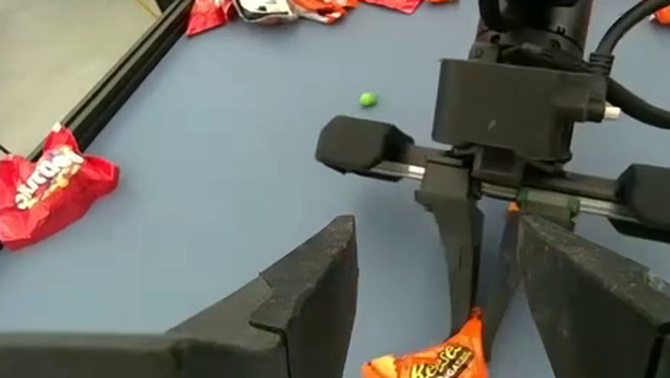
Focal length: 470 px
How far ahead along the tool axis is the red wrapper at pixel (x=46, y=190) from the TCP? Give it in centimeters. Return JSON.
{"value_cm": 18.3}

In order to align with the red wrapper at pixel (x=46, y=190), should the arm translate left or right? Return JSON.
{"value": "left"}

